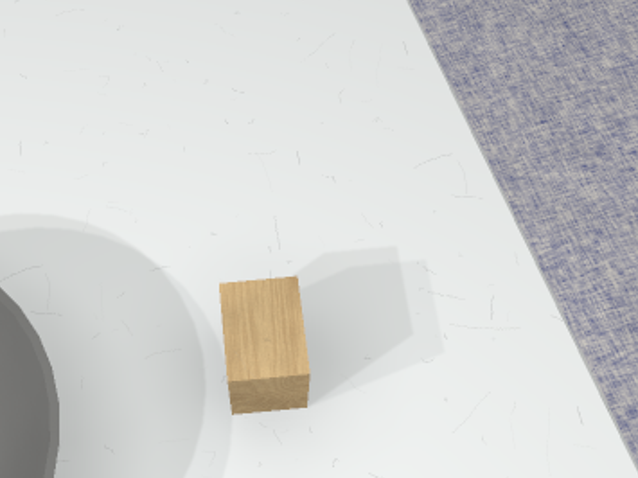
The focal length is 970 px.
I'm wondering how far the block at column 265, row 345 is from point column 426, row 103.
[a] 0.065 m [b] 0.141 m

b

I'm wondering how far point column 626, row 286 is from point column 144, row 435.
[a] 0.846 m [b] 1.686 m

a

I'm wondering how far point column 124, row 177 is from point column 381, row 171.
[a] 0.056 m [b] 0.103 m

b

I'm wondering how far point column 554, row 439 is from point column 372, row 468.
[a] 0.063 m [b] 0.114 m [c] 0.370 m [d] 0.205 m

a

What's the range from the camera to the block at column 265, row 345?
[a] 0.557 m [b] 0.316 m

b

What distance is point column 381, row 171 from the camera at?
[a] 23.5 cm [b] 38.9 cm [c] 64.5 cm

b

